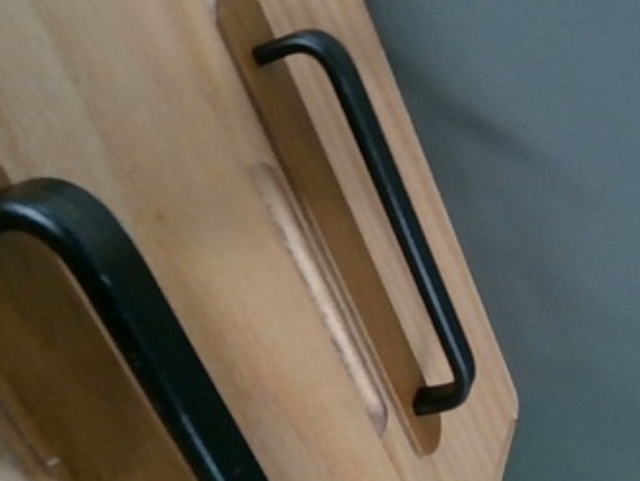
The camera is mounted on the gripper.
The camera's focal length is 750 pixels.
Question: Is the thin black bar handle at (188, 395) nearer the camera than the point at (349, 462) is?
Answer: Yes

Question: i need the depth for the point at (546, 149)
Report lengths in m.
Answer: 0.387m

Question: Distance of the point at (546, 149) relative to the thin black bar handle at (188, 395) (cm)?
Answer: 28.5cm

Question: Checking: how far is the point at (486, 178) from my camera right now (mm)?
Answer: 407mm

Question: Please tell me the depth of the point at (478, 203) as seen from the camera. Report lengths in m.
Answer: 0.417m

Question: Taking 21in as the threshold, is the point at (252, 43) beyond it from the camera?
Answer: No

